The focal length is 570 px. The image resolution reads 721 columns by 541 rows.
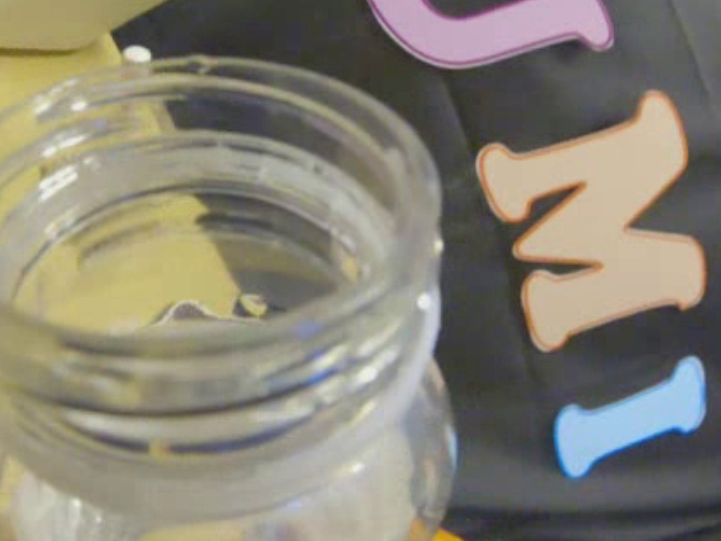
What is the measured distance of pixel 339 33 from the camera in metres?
0.70

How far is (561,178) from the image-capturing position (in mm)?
739

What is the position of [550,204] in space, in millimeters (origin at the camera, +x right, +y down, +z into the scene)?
(266, -102, 752)

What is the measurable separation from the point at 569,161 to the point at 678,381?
1.497 feet

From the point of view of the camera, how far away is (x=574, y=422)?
2.815ft

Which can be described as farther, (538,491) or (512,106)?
(538,491)

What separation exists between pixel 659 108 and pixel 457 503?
790 millimetres

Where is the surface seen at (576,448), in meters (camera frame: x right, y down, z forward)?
(0.380, 0.334, 0.871)

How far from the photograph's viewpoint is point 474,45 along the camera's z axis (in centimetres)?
69.5

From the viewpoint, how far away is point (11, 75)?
38.0cm

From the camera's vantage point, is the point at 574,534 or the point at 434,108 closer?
the point at 434,108

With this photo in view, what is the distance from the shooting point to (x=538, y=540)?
3.076 feet

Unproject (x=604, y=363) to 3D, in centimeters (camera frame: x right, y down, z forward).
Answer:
(39.0, 16.1, 82.7)

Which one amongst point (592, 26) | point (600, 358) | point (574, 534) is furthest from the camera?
point (574, 534)

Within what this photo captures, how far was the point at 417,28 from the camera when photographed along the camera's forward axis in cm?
69.4

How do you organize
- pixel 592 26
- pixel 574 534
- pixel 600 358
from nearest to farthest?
1. pixel 592 26
2. pixel 600 358
3. pixel 574 534

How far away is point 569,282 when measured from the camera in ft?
2.59

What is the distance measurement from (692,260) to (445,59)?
492mm

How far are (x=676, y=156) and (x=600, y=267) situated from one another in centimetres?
21.9

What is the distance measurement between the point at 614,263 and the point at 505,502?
0.50 meters

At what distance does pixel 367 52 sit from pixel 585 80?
0.987 feet

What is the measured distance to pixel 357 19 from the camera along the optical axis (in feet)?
2.28

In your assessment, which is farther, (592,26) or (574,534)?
(574,534)
